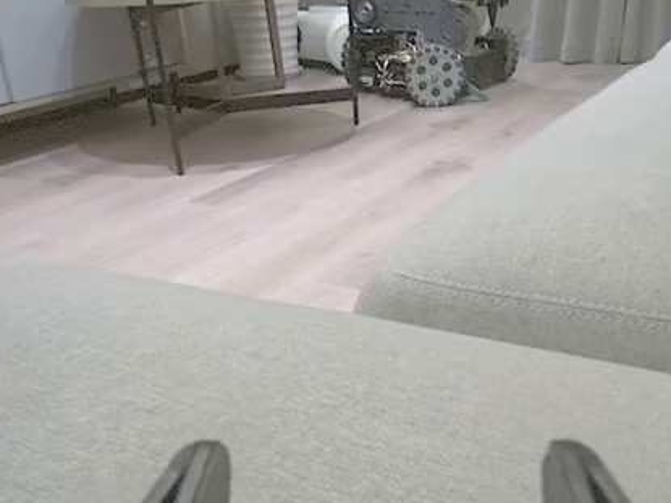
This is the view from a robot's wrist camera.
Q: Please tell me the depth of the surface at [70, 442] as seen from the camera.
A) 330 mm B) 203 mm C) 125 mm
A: A) 330 mm
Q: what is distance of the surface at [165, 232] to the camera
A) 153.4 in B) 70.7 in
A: B) 70.7 in
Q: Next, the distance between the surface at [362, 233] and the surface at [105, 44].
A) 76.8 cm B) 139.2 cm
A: B) 139.2 cm
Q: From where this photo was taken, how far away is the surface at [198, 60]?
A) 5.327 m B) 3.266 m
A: B) 3.266 m
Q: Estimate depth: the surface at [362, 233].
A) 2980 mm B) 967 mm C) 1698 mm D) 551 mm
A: C) 1698 mm
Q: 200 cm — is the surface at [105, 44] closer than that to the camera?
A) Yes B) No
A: B) No
